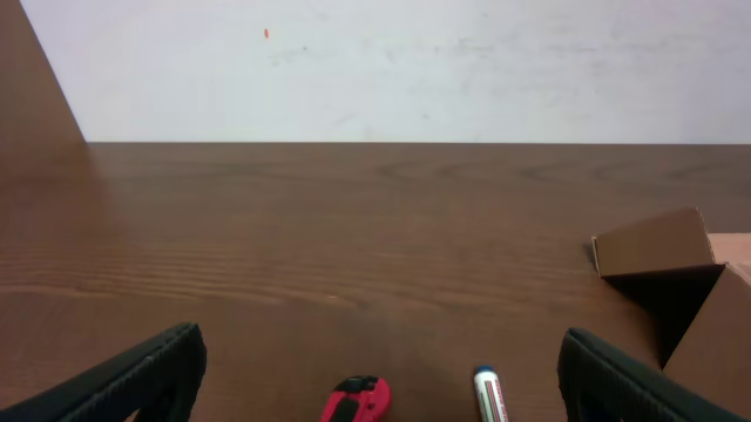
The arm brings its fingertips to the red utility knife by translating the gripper 1.2 cm left, 14.3 cm down and 9.2 cm forward.
